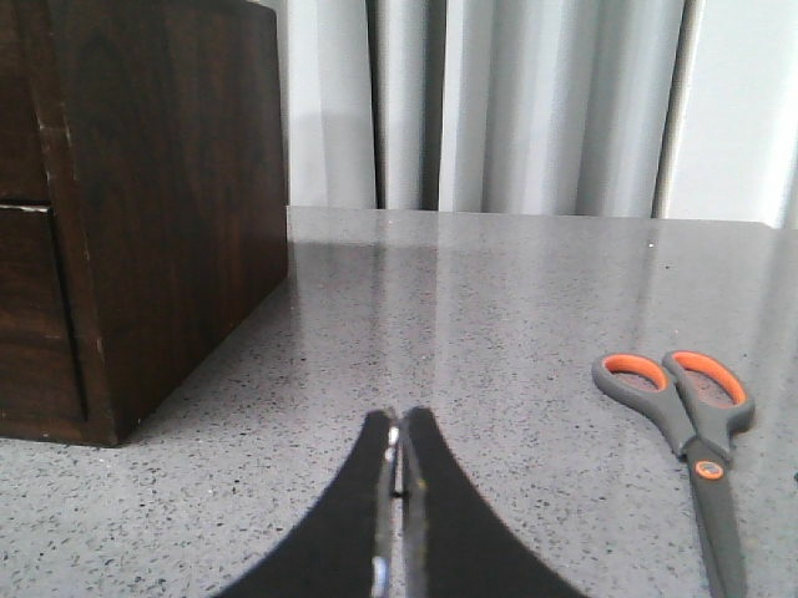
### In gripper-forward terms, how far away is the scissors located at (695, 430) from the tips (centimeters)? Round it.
15 cm

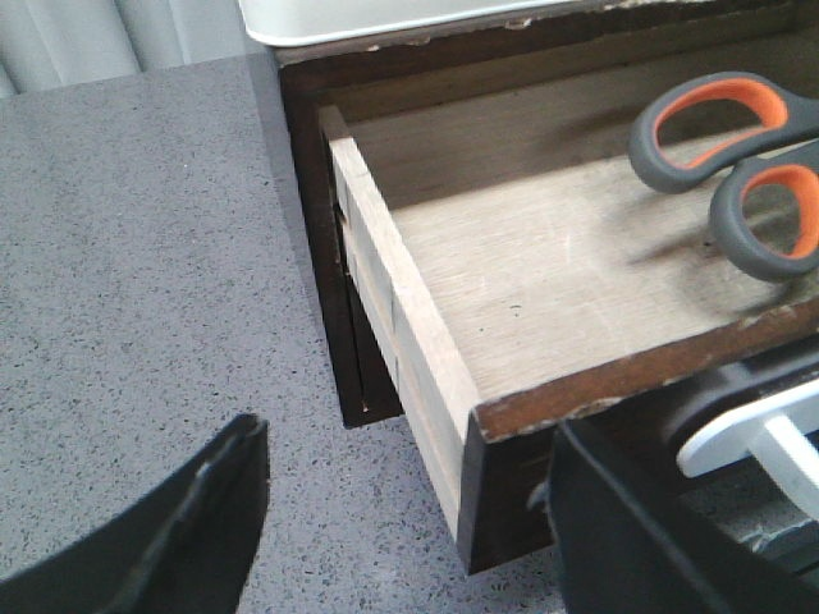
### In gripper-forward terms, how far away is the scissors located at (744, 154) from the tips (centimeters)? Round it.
13 cm

